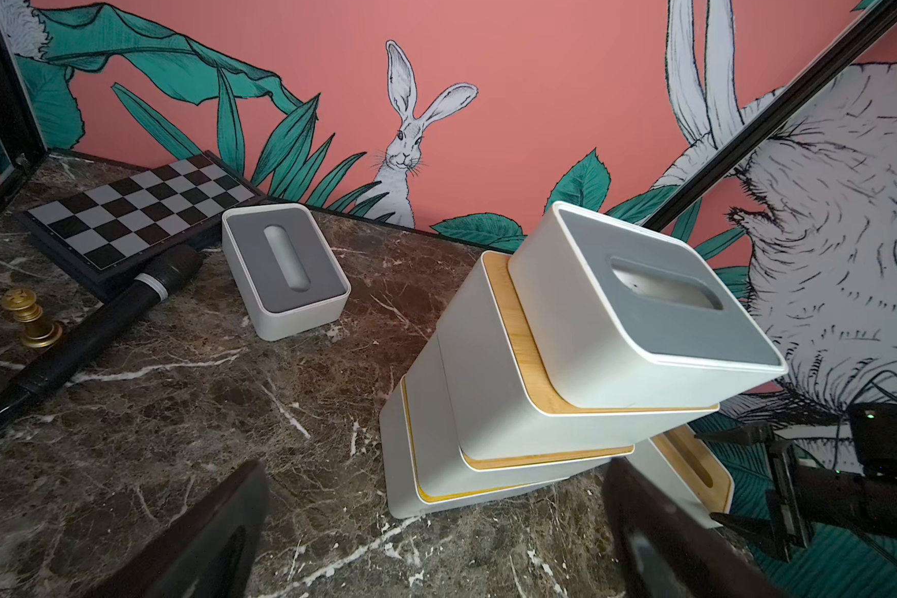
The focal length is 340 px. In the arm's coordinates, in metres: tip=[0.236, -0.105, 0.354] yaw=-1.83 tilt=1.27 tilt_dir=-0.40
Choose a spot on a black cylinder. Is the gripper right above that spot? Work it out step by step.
Black cylinder: pixel (87, 345)
Spot straight below the gripper: (279, 590)
Gap right in the image ≈ -0.242 m
Gap up in the image ≈ 0.170 m
Image right, in the arm's axes = (cos(yaw), sin(yaw)) = (cos(-1.83), sin(-1.83)) = (-0.256, -0.967)
Image up, in the arm's axes = (-sin(yaw), cos(yaw)) = (0.967, -0.256)
Move = gap right · image right + gap up · image up = -0.242 · (-0.256, -0.967) + 0.170 · (0.967, -0.256) = (0.226, 0.190) m
Target = tip + move = (0.236, -0.105) + (0.226, 0.190) = (0.462, 0.085) m
Distance to move = √(0.226² + 0.190²) = 0.295 m
Lined up (within 0.02 m)? 0.295 ≥ 0.02, so no
